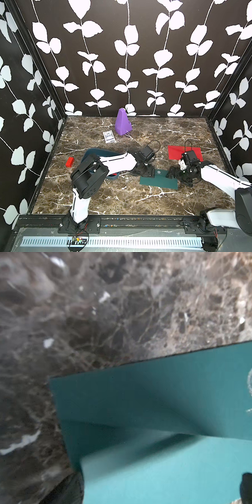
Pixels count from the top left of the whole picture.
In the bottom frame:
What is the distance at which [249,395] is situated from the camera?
0.109m

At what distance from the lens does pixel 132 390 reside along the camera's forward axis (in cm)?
9.6

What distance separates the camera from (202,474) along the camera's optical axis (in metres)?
0.119

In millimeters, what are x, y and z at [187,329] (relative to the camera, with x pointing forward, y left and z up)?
(94, -32, 23)

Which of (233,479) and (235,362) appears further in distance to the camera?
(233,479)

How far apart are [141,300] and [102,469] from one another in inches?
3.25

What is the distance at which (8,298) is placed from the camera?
79 millimetres

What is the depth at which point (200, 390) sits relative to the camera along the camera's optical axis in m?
0.102

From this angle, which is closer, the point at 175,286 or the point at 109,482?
the point at 175,286

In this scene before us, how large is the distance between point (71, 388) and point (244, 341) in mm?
96

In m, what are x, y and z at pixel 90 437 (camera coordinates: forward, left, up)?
(0.099, 0.016, -0.027)

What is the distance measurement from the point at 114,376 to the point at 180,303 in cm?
4.6

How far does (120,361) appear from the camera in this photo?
9.3cm

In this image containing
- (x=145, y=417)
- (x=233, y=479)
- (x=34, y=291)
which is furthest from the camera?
(x=233, y=479)

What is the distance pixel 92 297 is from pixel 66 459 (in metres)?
0.073

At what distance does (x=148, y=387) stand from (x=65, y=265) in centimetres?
6.1

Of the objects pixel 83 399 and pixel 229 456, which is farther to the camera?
pixel 229 456

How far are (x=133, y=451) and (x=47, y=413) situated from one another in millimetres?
47

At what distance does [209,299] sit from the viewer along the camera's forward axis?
91 mm

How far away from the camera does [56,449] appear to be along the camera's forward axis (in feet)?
0.325

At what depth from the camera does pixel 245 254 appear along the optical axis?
3.47 inches

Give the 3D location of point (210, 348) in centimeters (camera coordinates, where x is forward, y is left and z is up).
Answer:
(9.9, -4.7, 1.5)

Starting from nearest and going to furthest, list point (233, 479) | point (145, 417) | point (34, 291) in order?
point (34, 291), point (145, 417), point (233, 479)
